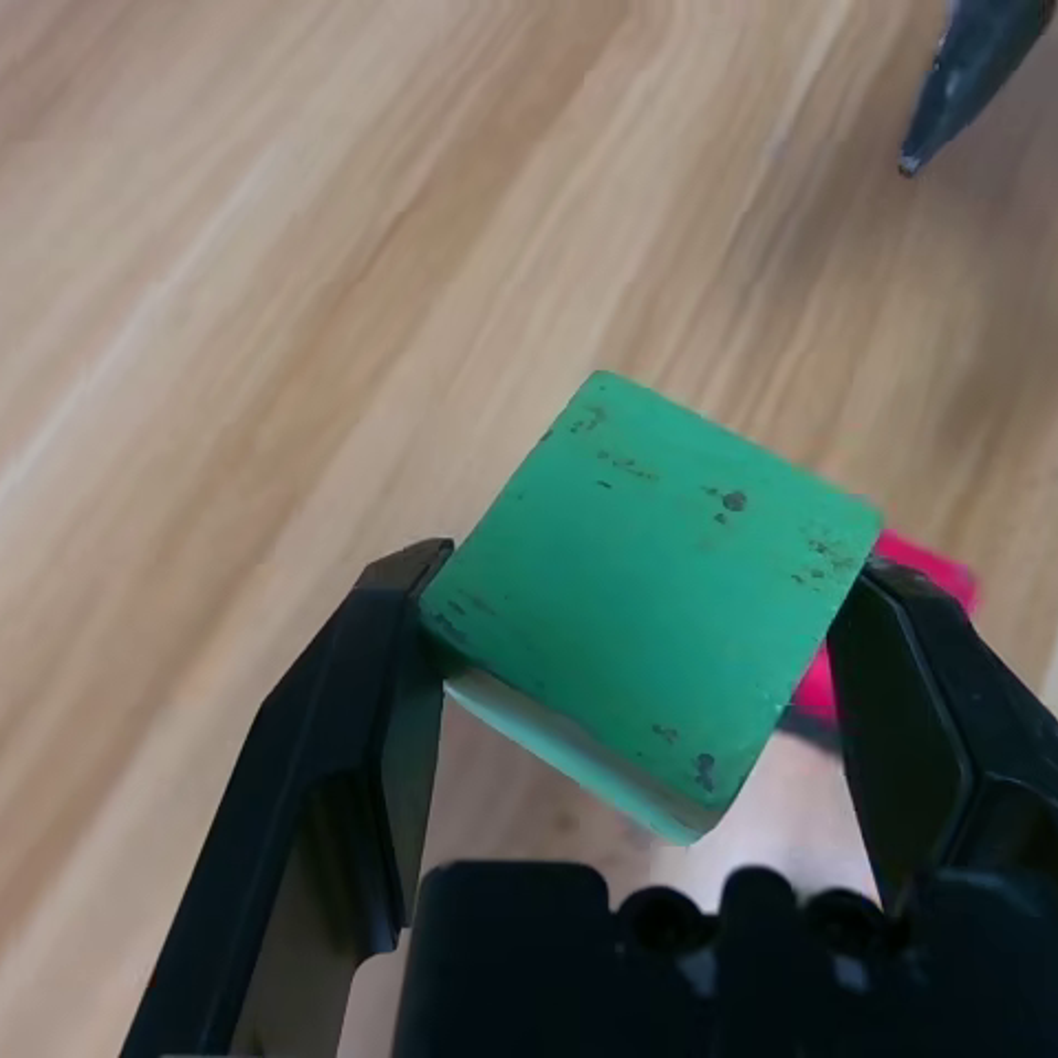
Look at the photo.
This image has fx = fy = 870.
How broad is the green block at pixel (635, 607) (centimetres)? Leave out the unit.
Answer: 4.0
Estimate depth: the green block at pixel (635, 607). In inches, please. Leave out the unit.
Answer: 3.8
